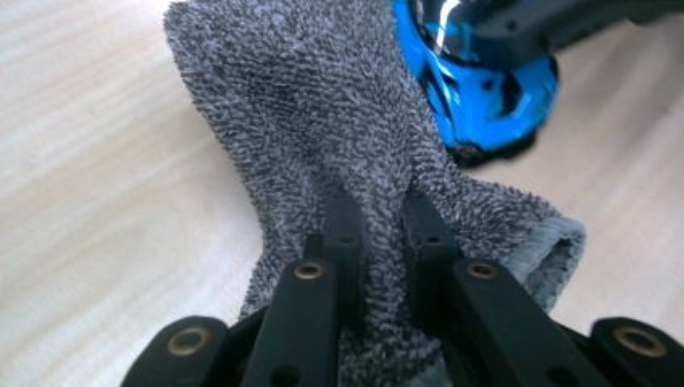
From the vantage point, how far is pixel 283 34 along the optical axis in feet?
0.288

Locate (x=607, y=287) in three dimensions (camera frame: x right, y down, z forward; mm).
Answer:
(97, 34, 127)

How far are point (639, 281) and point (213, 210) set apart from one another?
15.9 centimetres

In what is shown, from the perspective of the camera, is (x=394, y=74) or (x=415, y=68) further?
(x=415, y=68)

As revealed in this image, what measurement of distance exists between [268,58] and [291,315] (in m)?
0.063

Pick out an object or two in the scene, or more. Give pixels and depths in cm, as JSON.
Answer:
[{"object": "car", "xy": [484, 89], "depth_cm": 12.8}, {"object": "cloth", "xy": [323, 113], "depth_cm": 8.7}]

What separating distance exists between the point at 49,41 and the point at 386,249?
6.69 inches

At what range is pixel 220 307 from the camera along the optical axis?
0.115 metres

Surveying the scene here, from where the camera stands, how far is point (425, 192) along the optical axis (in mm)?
87

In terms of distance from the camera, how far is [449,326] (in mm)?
72

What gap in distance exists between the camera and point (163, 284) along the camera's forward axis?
0.116 m

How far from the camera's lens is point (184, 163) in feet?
0.435

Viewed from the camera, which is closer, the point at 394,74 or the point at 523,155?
the point at 394,74

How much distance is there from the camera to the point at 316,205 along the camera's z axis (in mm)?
89

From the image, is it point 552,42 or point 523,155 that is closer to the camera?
point 552,42

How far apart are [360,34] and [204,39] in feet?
0.133

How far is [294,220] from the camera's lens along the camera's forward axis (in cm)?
8.9

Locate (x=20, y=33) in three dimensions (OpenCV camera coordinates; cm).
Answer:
(-13.7, -6.8, 14.8)
